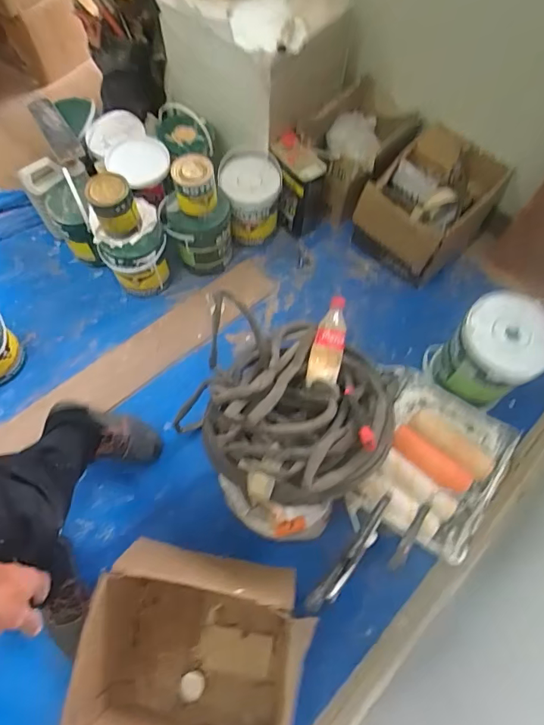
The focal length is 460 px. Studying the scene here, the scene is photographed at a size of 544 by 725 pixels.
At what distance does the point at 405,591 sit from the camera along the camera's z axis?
1.06 m

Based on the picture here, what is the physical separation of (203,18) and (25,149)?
2.495 ft

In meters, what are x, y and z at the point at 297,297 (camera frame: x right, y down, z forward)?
(0.078, -0.199, 1.418)

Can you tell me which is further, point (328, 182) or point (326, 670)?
point (328, 182)

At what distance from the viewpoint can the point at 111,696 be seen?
0.97 m

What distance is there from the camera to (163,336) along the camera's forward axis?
130.8 centimetres

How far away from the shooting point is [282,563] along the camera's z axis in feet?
3.33

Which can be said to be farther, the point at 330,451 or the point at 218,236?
the point at 218,236

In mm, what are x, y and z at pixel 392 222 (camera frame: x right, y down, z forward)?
(356, -414, 1362)

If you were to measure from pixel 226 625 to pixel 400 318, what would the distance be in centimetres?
97.2

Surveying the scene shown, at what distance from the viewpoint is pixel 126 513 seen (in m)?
1.14

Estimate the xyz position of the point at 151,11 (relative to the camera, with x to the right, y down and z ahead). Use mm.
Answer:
(-330, -960, 1261)

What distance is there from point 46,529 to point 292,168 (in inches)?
43.83

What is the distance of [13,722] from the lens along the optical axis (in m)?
0.96

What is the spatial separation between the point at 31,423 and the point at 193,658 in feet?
2.28

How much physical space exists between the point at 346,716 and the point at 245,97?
1524 millimetres

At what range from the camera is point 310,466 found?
0.79m

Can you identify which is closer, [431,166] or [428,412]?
[428,412]

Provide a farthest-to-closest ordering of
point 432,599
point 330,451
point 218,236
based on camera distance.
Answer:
point 218,236 → point 432,599 → point 330,451

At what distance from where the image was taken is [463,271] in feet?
4.50

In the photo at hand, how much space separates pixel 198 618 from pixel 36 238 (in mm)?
1191

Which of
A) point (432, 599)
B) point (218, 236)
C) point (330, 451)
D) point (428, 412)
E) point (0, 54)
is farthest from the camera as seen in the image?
point (0, 54)

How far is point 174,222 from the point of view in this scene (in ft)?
4.15
